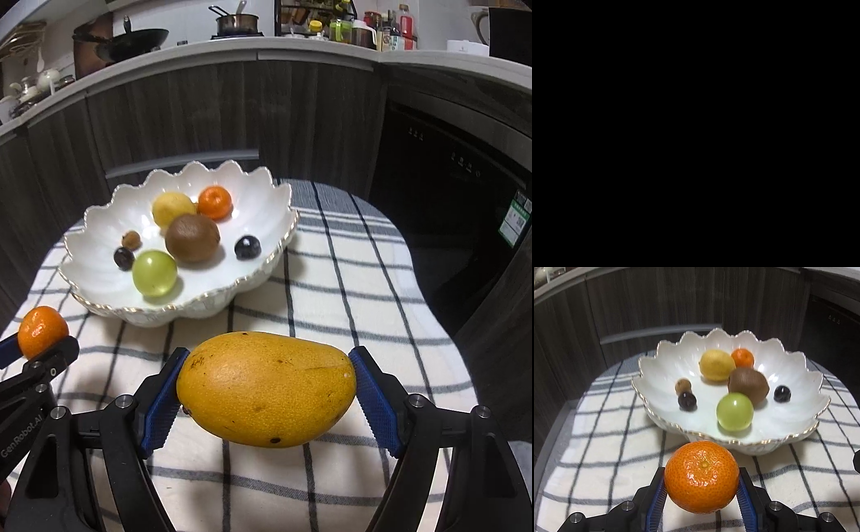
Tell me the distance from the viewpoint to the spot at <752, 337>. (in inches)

approximately 14.0 inches

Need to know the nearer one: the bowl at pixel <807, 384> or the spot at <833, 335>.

the bowl at pixel <807, 384>

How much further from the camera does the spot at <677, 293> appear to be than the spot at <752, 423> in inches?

approximately 17.1 inches

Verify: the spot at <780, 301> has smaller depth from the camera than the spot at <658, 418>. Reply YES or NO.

NO

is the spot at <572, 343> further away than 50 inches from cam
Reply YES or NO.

NO

